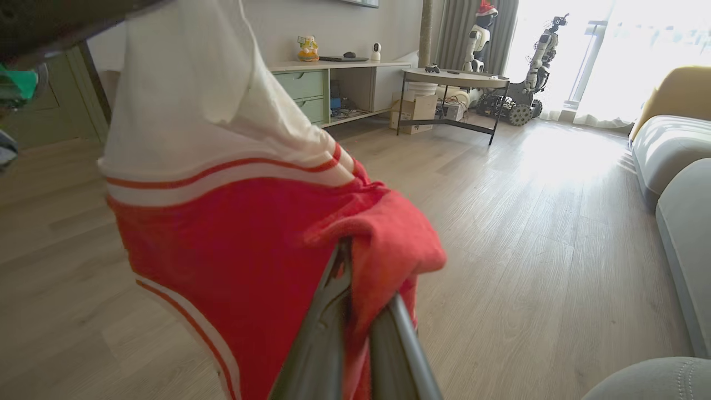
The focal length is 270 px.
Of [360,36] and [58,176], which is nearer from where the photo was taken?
[58,176]

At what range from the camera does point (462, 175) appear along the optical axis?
1.65 meters

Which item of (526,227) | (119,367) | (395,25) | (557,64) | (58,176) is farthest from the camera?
(557,64)

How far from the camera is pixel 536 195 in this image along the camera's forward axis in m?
1.45

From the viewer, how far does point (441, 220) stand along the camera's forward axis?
3.936 feet

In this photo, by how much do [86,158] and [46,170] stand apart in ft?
0.72

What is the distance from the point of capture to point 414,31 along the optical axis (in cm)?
287.9

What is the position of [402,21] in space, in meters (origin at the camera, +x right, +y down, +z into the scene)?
(0.473, -1.748, 2.686)

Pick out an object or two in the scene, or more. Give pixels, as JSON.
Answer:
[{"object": "low cabinet", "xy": [333, 89]}]

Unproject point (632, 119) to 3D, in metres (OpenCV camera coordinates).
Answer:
(2.947, -0.846, 2.813)

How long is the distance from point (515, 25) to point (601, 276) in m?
3.21

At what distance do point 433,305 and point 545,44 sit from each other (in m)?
3.05

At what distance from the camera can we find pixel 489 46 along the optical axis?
3.27m

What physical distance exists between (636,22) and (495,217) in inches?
124.19

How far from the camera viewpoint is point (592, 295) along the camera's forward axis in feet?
2.77

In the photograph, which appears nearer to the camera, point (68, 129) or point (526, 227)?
point (526, 227)

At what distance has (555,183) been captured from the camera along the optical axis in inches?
63.36

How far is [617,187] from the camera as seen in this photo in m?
1.58
